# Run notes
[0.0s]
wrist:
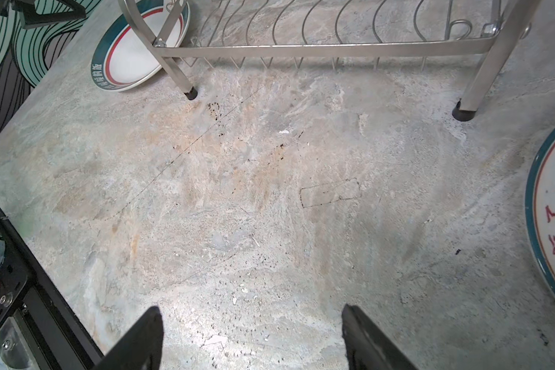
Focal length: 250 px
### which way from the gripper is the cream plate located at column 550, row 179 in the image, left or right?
Right

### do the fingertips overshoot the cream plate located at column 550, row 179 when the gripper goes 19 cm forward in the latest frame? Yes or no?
Yes

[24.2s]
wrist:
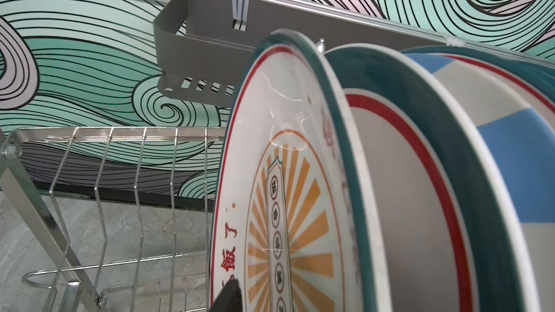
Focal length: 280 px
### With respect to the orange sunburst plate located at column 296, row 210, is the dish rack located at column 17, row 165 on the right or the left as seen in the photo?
Left

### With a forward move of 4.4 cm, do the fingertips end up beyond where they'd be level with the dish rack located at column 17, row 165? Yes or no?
No

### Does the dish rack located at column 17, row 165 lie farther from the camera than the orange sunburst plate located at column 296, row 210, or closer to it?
Farther

